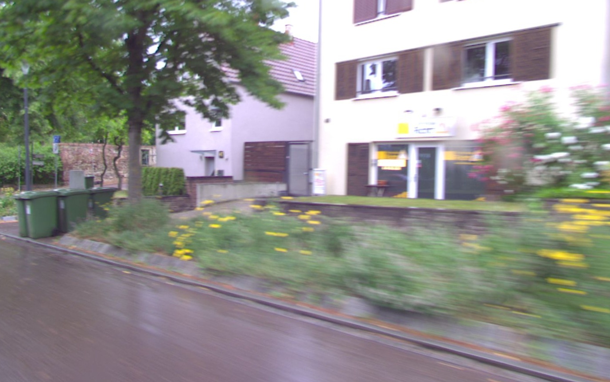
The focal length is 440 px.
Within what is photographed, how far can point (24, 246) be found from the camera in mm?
9421

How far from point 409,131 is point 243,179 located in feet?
30.6

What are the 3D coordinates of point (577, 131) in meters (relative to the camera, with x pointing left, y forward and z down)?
(-5.15, 8.47, -1.10)

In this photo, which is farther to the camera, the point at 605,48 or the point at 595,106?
the point at 605,48

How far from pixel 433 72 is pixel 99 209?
10.4 meters

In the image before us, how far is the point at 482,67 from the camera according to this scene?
48.8 ft

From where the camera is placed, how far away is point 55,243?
9.54 metres

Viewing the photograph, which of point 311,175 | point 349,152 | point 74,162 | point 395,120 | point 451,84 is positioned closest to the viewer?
point 451,84

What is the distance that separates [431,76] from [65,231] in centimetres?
1120

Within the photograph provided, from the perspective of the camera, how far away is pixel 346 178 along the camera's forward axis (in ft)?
52.8

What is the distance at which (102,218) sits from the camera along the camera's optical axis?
11.4m

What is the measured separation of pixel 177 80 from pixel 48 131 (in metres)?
12.9

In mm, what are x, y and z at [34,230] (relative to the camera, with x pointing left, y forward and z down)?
(6308, 10197, 878)

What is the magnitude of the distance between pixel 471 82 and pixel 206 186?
9.48 metres

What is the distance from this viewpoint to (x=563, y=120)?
8727 mm

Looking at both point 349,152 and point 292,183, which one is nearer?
point 349,152

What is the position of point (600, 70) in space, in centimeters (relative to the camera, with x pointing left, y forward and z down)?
(-717, 1082, -284)

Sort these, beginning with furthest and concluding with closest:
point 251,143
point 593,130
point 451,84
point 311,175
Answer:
point 251,143 > point 311,175 > point 451,84 > point 593,130

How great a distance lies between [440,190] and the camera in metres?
13.9

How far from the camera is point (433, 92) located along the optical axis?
13.7 meters

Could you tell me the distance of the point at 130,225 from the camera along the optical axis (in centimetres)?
891

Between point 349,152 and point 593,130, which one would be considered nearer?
point 593,130

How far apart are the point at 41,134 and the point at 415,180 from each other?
15353mm
